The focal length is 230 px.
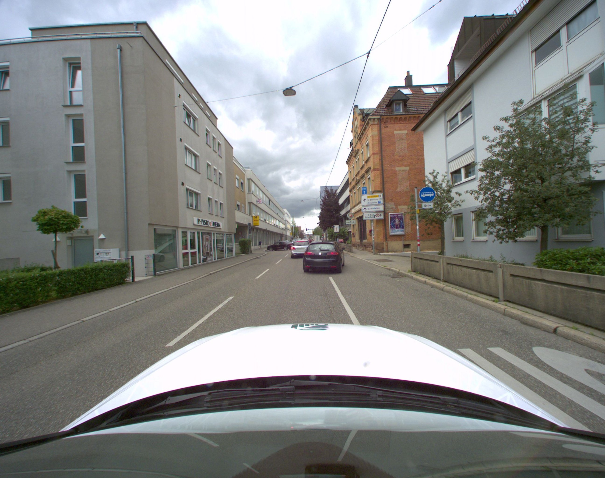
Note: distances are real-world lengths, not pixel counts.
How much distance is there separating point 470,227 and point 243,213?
2768 cm

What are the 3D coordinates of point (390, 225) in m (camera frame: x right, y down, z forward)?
(7.03, -1.02, 19.04)

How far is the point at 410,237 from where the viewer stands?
1927cm

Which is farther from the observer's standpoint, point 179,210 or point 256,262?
point 256,262

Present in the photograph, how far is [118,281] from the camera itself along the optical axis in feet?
28.7

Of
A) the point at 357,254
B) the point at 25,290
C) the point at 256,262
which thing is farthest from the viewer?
the point at 357,254

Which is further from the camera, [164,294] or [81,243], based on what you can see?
[81,243]

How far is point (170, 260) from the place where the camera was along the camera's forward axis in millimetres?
13818

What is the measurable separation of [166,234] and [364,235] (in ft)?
59.1

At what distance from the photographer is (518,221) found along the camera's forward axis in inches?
239

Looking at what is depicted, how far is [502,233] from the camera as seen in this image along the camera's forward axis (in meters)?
7.30

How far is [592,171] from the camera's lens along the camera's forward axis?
534 centimetres

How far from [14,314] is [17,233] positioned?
30.6 feet

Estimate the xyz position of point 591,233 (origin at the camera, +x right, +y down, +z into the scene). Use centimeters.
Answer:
(783, -10, 621)

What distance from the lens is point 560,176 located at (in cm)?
539

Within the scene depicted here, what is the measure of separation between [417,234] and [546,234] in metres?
12.0

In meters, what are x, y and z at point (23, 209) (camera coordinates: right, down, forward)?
(-13.93, -1.36, 11.15)

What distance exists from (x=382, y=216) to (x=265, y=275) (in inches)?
486

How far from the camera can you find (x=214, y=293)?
23.9 feet

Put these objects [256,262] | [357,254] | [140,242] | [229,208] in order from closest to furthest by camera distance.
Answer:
[140,242] → [256,262] → [357,254] → [229,208]

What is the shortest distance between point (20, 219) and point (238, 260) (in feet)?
38.2

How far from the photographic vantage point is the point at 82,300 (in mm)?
6643
